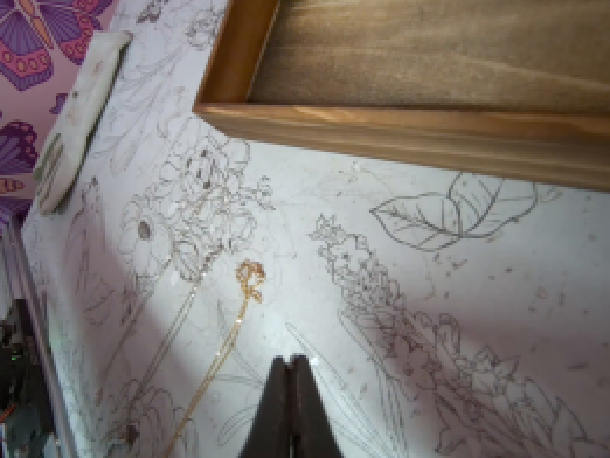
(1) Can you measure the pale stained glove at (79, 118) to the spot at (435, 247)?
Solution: Straight line: 17.9 in.
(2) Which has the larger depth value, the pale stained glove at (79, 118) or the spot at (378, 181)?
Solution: The pale stained glove at (79, 118) is the farther one.
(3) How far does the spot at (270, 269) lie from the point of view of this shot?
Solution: Roughly 6.3 in from the viewpoint.
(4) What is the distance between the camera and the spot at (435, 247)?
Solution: I'd say 4.8 in.
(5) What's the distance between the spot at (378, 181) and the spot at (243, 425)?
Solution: Around 6.0 in, point to point.
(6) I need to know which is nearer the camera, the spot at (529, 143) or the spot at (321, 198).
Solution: Going with the spot at (529, 143).
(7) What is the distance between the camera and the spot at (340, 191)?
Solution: Roughly 5.9 in.
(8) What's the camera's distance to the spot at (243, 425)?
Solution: 5.9 in from the camera.
